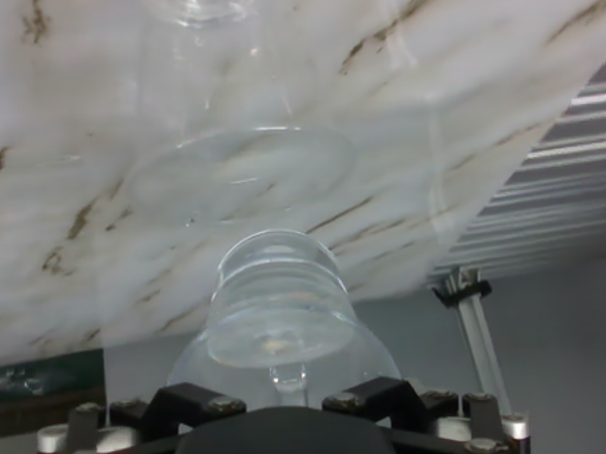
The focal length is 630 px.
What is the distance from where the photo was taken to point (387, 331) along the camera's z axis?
2.958 feet

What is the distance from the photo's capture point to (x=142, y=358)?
0.896 meters

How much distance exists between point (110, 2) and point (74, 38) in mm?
27

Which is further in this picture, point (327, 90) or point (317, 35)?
point (327, 90)

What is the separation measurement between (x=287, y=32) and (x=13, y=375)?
4.058 ft

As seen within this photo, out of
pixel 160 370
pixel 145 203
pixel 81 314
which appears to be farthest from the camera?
pixel 160 370

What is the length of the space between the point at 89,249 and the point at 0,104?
217mm

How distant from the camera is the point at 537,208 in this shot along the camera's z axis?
0.622 metres

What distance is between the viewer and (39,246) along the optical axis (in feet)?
1.538

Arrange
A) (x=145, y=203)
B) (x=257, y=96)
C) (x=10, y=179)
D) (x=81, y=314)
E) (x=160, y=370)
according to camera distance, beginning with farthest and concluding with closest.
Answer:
1. (x=160, y=370)
2. (x=81, y=314)
3. (x=145, y=203)
4. (x=10, y=179)
5. (x=257, y=96)

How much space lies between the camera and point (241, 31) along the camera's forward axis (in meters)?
0.274

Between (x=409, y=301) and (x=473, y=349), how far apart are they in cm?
11.2

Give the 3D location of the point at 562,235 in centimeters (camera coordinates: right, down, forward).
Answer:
(30.2, 1.0, 73.9)

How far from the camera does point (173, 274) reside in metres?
0.603

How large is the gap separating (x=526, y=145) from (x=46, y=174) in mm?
327

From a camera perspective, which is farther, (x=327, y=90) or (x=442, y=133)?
(x=442, y=133)

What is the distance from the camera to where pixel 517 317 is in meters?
0.927

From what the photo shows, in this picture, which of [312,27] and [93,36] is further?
[312,27]

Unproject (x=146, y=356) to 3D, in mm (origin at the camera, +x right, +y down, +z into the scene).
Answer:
(-223, 184, 897)

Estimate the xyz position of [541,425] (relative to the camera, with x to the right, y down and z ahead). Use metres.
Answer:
(0.333, 0.278, 0.893)

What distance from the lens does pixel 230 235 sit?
1.715 feet

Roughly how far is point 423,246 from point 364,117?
0.323 meters

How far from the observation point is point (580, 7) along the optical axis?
30.6 centimetres
